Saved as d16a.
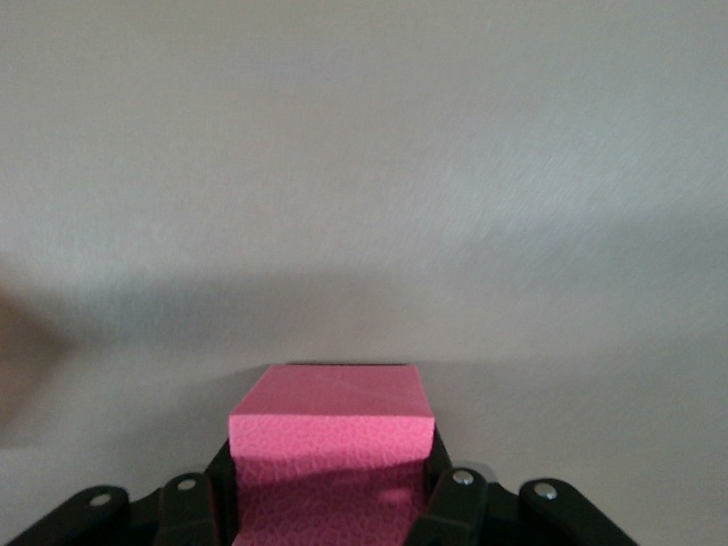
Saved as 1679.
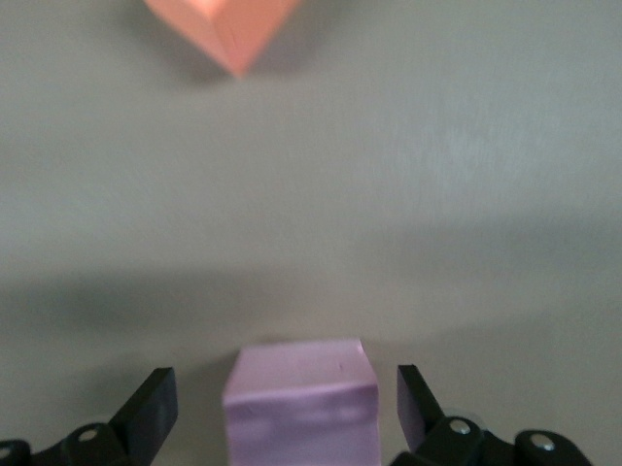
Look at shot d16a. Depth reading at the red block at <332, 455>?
I'd estimate 12.7 centimeters.
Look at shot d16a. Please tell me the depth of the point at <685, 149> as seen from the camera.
I'd say 18.5 centimeters.
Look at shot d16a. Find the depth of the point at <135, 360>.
18.6 centimeters.
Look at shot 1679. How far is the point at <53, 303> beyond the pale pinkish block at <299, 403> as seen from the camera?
5.2 centimeters farther.
